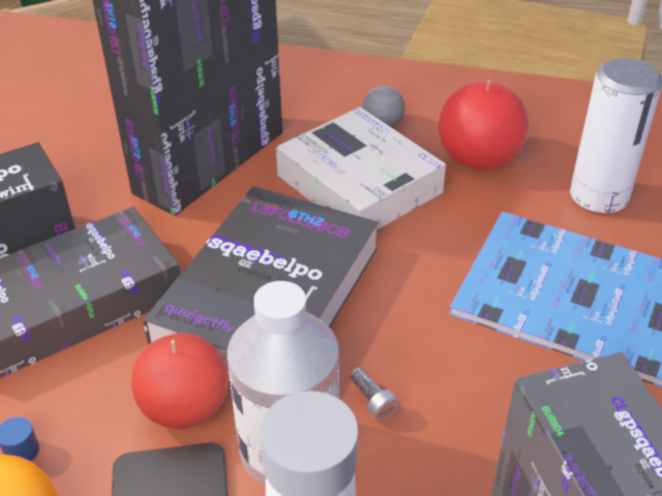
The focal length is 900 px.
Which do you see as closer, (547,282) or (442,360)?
(442,360)

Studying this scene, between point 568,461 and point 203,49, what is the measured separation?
0.475 meters

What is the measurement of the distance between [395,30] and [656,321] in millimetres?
2122

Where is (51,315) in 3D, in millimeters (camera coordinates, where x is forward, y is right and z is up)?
(672, -208, -50)

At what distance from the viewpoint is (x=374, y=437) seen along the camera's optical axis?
2.084 feet

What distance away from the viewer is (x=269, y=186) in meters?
0.843

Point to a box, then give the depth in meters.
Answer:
[56,293], 0.688 meters

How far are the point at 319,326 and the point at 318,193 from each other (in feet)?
0.895

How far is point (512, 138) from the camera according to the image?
32.08 inches

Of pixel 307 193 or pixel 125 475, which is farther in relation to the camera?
pixel 307 193

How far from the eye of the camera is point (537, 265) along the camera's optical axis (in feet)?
2.461

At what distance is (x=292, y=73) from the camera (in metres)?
0.987

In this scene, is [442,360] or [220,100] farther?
[220,100]

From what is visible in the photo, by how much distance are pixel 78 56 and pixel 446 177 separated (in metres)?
0.452

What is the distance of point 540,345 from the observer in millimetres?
697

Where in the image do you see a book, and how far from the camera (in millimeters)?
(262, 257), 726 millimeters

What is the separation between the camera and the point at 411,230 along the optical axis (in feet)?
2.612

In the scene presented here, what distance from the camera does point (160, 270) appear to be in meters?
0.707

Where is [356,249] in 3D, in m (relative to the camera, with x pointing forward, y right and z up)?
(0.733, 0.021, -0.001)
